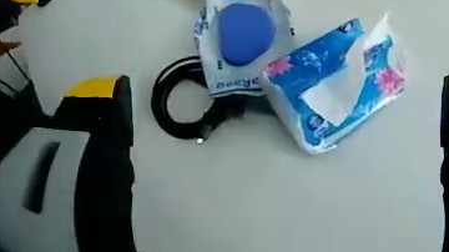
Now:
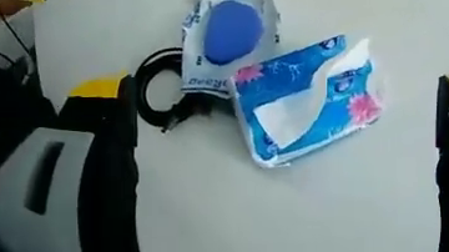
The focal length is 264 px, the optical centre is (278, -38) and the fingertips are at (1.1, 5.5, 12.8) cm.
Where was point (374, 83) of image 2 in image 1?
[395, 55]
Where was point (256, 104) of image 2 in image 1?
[299, 91]
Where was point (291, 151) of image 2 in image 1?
[338, 131]
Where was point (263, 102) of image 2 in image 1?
[306, 88]
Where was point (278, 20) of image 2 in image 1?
[289, 14]
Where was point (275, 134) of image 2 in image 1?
[327, 113]
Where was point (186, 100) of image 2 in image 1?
[216, 106]
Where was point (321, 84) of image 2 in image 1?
[356, 60]
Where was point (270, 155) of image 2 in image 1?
[317, 140]
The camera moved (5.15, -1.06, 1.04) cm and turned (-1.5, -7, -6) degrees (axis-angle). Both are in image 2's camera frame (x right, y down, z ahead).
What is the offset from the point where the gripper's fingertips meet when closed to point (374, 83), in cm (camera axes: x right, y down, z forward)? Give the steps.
In image 1: (395, 55)
Lens distortion: large, but it mostly cancels out here
Corrected for the turn = (395, 55) rotated by (1.5, 7, 6) degrees = (424, 67)
Parallax in x = 424 - 374 = 50 px
Pixels from centre = 424 - 278 = 146 px
Depth = (focal length * move right - pixels from centre * move ahead) / parallax = (264 * 5.15 - 146 * 1.04) / 50 = (1359.6 - 151.84) / 50 = 1207.76 / 50 = 24.2 cm
Right of the camera ~ 10.0 cm
Down from the camera ~ 12.7 cm
From the fingertips = (right, down, depth) - fingertips = (10.0, 12.7, 24.2) - (1.1, 5.5, 12.8) = (8.9, 7.2, 11.4) cm
Would closing now pinch that exact spot? no
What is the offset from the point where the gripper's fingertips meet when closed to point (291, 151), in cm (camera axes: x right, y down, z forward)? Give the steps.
In image 1: (338, 131)
Lens distortion: too large to triangulate
Depth by eye ~ 19.8 cm
Right of the camera ~ 1.1 cm
Down from the camera ~ 17.6 cm
From the fingertips = (right, down, depth) - fingertips = (1.1, 17.6, 19.8) - (1.1, 5.5, 12.8) = (0.0, 12.1, 7.0) cm
Would closing now pinch that exact spot? no
